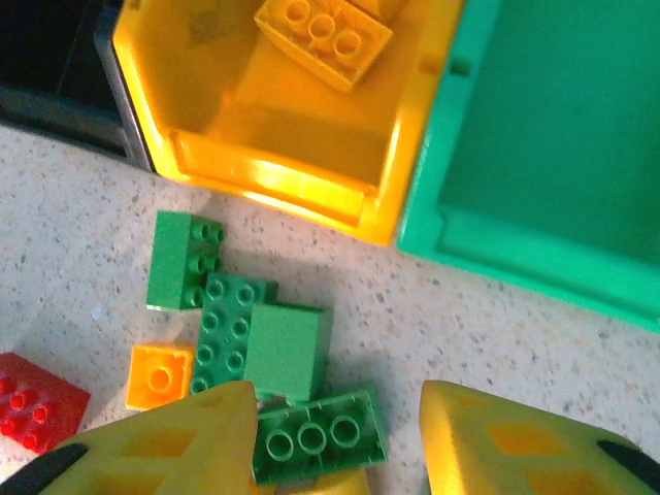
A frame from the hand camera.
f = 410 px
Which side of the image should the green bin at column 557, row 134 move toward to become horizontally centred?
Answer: left
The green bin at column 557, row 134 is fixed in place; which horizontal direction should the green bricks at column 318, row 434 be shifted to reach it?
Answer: right
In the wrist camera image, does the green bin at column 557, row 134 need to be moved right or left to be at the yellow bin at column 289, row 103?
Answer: left
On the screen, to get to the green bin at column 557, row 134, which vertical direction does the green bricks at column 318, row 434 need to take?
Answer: up
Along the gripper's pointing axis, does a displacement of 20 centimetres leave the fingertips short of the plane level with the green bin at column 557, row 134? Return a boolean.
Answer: false
